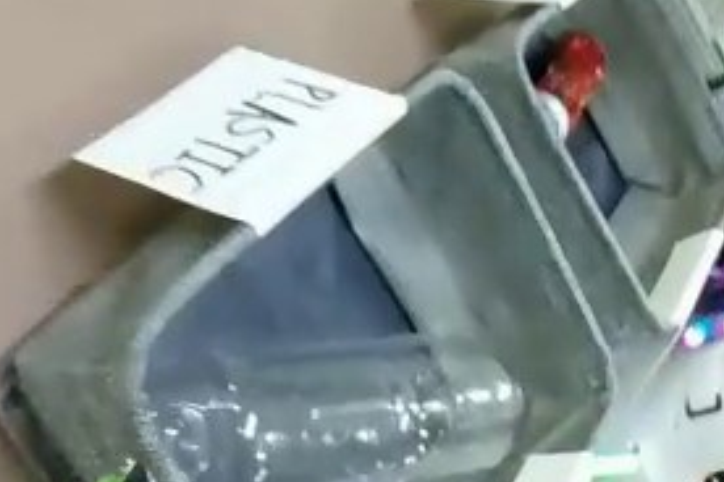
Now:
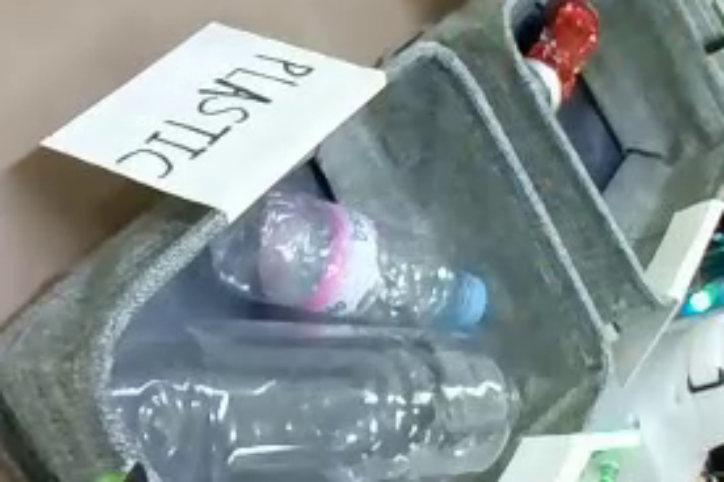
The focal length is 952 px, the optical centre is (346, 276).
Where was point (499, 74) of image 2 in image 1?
[512, 104]
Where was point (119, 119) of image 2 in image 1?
[149, 136]
